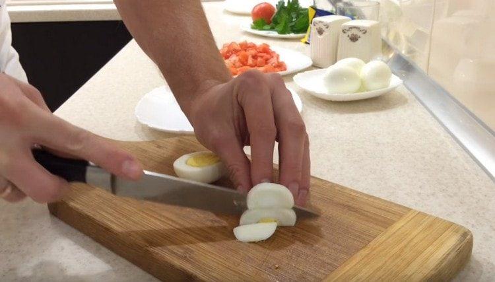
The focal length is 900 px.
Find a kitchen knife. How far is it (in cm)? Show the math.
Position in the image: (151, 187)
Edge pixels: (34, 157), (315, 214)
Apparent span = sqrt((315 - 34)^2 + (214 - 157)^2) = 287 px
Real span ≈ 26.4 cm
Distance = focal length * real span / apparent span = 900 * 26.4 / 287 = 82.8 cm
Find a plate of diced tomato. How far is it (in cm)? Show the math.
Position in the image: (263, 58)
Edge pixels: (220, 53), (312, 63)
Apparent span = sqrt((312 - 220)^2 + (63 - 53)^2) = 93 px
Real span ≈ 13.5 cm
Distance = focal length * real span / apparent span = 900 * 13.5 / 93 = 130.6 cm
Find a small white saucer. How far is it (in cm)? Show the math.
Position in the image: (170, 111)
Edge pixels: (134, 113), (301, 104)
Apparent span = sqrt((301 - 134)^2 + (113 - 104)^2) = 167 px
Real span ≈ 21.0 cm
Distance = focal length * real span / apparent span = 900 * 21.0 / 167 = 113.2 cm
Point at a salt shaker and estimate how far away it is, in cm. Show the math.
Position in the image: (325, 39)
Edge pixels: (319, 67), (332, 14)
Apparent span = sqrt((332 - 319)^2 + (67 - 14)^2) = 55 px
Real span ≈ 7.8 cm
Distance = focal length * real span / apparent span = 900 * 7.8 / 55 = 127.6 cm
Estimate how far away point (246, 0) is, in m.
1.788
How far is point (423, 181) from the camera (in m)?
0.946
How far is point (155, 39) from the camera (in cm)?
103.3
